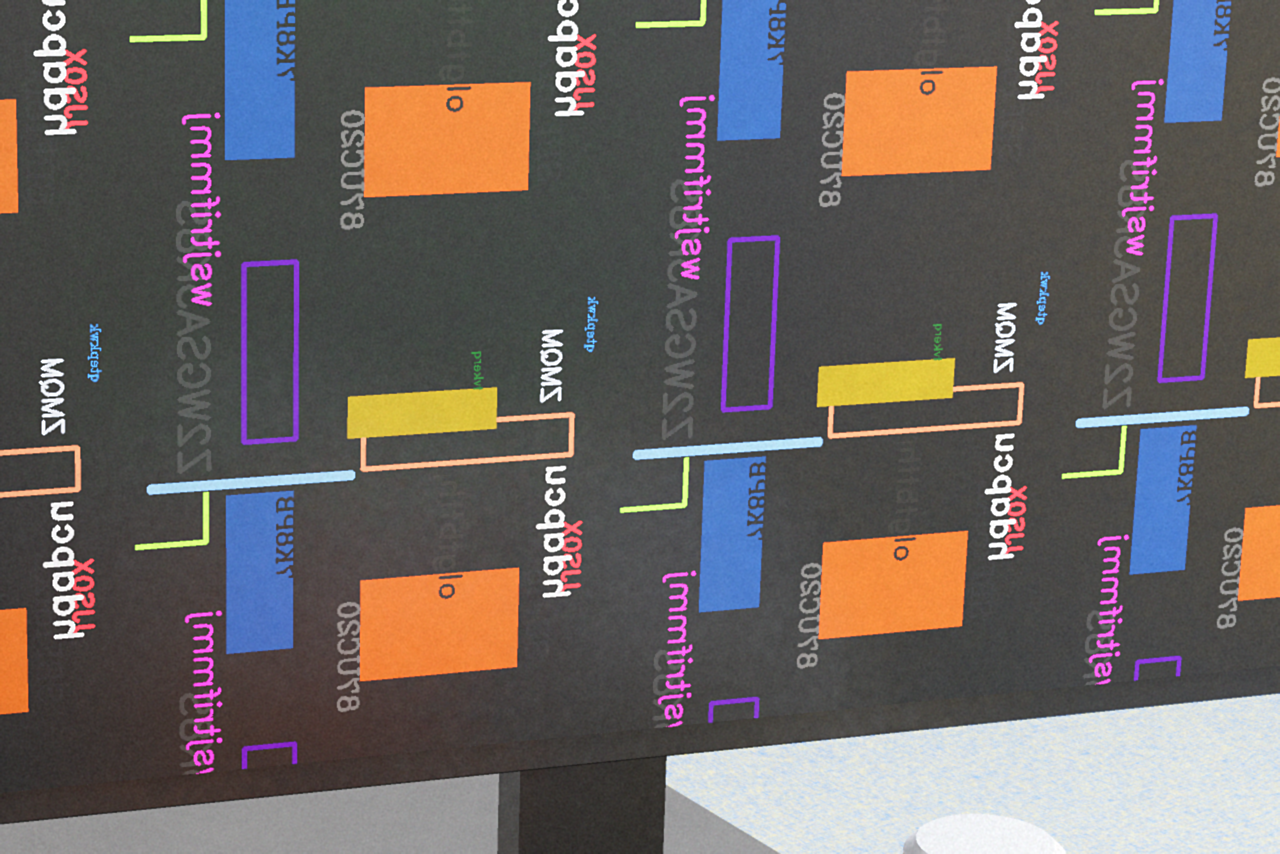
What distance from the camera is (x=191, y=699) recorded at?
44.91 inches

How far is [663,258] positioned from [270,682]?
0.20m

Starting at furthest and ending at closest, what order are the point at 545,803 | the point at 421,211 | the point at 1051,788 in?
the point at 1051,788, the point at 545,803, the point at 421,211

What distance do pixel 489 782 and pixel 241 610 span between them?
0.36 meters

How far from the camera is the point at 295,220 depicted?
110.6 centimetres

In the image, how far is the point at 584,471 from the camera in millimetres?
1165

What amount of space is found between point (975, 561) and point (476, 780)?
340mm

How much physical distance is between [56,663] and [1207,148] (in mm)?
441

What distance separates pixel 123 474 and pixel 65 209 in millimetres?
91

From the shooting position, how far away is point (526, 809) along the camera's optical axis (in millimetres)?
1206

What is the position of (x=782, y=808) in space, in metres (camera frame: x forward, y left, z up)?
(3.662, -0.153, -0.411)

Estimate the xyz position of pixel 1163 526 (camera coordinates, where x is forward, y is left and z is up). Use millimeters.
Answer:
(1249, -192, -37)

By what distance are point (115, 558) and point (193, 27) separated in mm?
177

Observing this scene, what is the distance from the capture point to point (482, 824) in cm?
144.0

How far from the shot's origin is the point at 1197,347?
1.23 meters

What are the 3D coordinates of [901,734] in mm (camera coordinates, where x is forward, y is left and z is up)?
(3880, -298, -351)

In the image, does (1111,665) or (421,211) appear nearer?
(421,211)

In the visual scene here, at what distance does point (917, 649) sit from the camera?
122.9 centimetres

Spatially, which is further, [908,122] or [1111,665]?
[1111,665]

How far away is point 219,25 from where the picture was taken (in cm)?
107.9

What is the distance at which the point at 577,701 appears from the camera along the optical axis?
1189 millimetres

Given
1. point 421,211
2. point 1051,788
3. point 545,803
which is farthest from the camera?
point 1051,788
